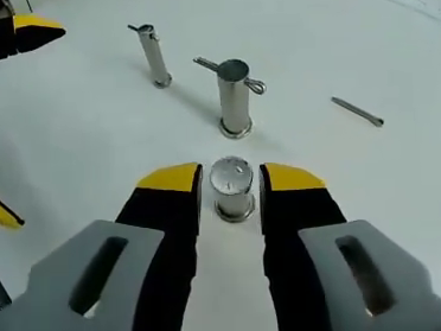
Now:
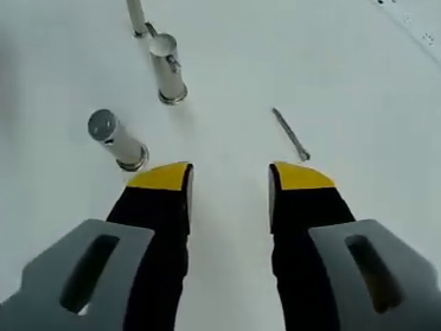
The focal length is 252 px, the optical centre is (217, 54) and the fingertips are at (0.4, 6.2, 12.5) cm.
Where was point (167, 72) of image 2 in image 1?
[242, 98]
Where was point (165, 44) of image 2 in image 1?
[238, 69]
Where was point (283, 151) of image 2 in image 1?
[357, 129]
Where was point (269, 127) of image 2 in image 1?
[336, 114]
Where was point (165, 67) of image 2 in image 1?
[241, 93]
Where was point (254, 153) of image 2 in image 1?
[341, 143]
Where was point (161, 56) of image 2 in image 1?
[237, 82]
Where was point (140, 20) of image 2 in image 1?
[160, 67]
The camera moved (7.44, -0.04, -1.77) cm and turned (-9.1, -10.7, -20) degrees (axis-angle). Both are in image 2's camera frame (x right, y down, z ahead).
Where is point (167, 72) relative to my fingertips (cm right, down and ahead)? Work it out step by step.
Match in image 1: (242, 98)
Lens distortion: small
Without the rotation = (242, 98) rotated by (9.1, 10.7, 20) degrees = (279, 73)
Shift in x = 279 − 167 = 112 px
Pixels from centre = 279 − 217 = 62 px
Depth = (focal length × move right − pixels from centre × move ahead) / shift = (252 × 7.44 − 62 × (-1.77)) / 112 = (1874.88 − (-109.74)) / 112 = 1984.62 / 112 = 17.7 cm
Right of the camera = (x − centre x) × depth / focal length = (167 − 217) × 17.7 / 252 = -3.5 cm
Down from the camera = (y − centre y) × depth / focal length = (72 − 54) × 17.7 / 252 = 1.3 cm
Offset = (right, down, depth) − fingertips = (-3.5, 1.3, 17.7) − (0.4, 6.2, 12.5) = (-3.9, -4.9, 5.2) cm
Between the fingers? no
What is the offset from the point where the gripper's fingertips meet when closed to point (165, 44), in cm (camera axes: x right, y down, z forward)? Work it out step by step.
Match in image 1: (238, 69)
Lens distortion: small
Without the rotation = (238, 69) rotated by (9.1, 10.7, 20) degrees = (286, 44)
Shift in x = 286 − 165 = 121 px
Pixels from centre = 286 − 217 = 69 px
Depth = (focal length × move right − pixels from centre × move ahead) / shift = (252 × 7.44 − 69 × (-1.77)) / 121 = (1874.88 − (-122.13)) / 121 = 1997.01 / 121 = 16.5 cm
Right of the camera = (x − centre x) × depth / focal length = (165 − 217) × 16.5 / 252 = -3.4 cm
Down from the camera = (y − centre y) × depth / focal length = (44 − 54) × 16.5 / 252 = -0.7 cm
Offset = (right, down, depth) − fingertips = (-3.4, -0.7, 16.5) − (0.4, 6.2, 12.5) = (-3.8, -6.9, 4.0) cm
Between the fingers? no
